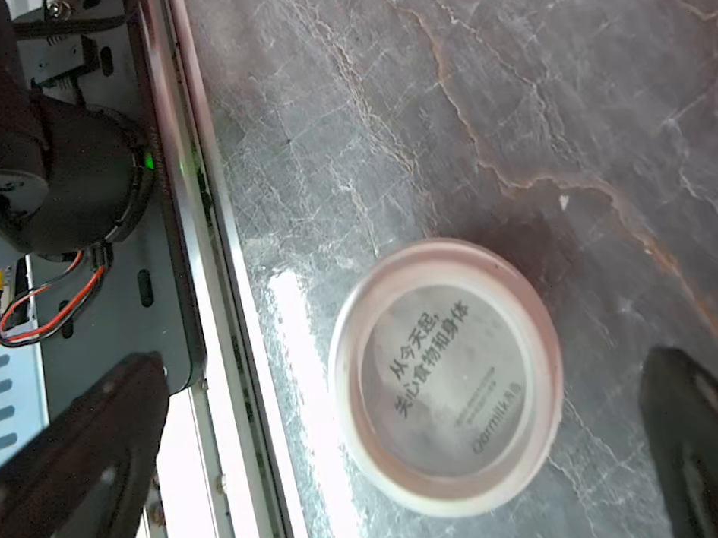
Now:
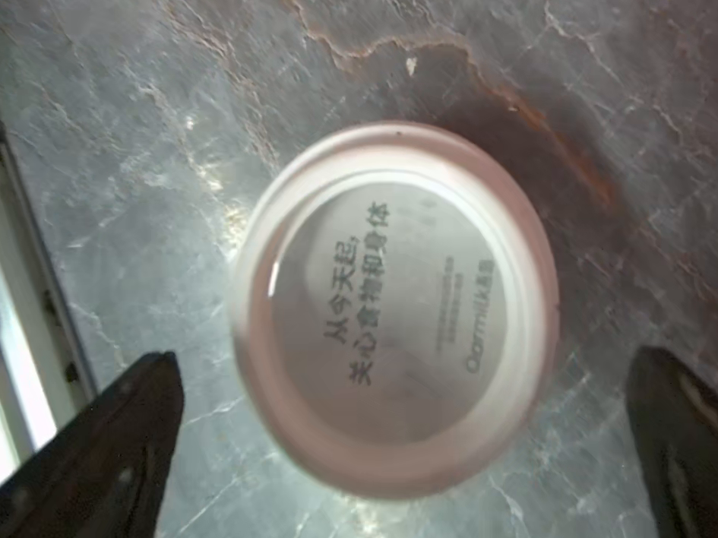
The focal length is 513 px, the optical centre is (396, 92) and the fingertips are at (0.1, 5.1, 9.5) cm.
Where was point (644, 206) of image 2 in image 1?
out of view
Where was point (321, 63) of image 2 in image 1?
[489, 188]
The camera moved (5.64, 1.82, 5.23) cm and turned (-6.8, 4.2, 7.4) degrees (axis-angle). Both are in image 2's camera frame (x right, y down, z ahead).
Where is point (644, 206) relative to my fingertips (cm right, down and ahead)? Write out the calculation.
Same point in image 1: out of view, so can't triangulate
Depth ≈ 17.4 cm
Right of the camera ≈ 8.4 cm
Down from the camera ≈ 3.6 cm
Offset = (right, down, depth) - fingertips = (8.4, 3.6, 17.4) - (0.1, 5.1, 9.5) = (8.3, -1.5, 7.9) cm
Between the fingers? no
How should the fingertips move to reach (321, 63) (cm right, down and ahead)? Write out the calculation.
Same point in image 1: (489, 188)
Lens distortion: small
Corrected for the turn = (489, 188) rotated by (6.8, -4.2, -7.4) degrees = (457, 115)
Parallax in x = 457 - 321 = 136 px
Pixels from centre = 457 - 396 = 61 px
Depth = (focal length × move right - pixels from centre × move ahead) / parallax = (513 × 5.64 - 61 × 5.23) / 136 = (2893.32 - 319.03) / 136 = 2574.29 / 136 = 18.9 cm
Right of the camera = (x - centre x) × depth / focal length = (321 - 396) × 18.9 / 513 = -2.8 cm
Down from the camera = (y - centre y) × depth / focal length = (63 - 92) × 18.9 / 513 = -1.1 cm
Offset = (right, down, depth) - fingertips = (-2.8, -1.1, 18.9) - (0.1, 5.1, 9.5) = (-2.9, -6.2, 9.4) cm
Between the fingers? no
